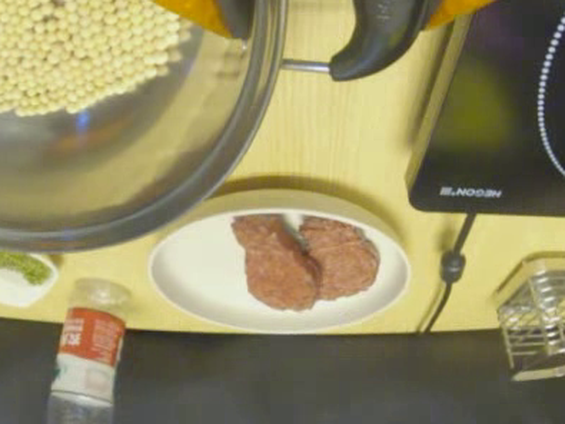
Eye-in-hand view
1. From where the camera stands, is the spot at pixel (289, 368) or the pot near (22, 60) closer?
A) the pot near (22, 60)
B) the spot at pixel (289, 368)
A)
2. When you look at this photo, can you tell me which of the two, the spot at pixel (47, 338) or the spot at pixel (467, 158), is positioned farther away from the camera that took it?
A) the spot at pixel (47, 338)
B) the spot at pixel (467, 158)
A)
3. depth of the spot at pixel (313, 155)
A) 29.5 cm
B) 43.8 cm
A)
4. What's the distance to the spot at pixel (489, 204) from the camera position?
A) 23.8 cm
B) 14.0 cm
A)
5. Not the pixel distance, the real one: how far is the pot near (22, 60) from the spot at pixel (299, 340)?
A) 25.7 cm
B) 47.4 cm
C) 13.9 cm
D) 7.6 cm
B)
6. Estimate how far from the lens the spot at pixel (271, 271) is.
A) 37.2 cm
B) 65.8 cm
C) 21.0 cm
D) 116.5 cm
A)
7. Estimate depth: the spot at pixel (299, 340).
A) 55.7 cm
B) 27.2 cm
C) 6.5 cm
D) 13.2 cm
A)
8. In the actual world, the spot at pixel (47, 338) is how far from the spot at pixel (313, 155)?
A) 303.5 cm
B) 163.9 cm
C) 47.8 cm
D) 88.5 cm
C)
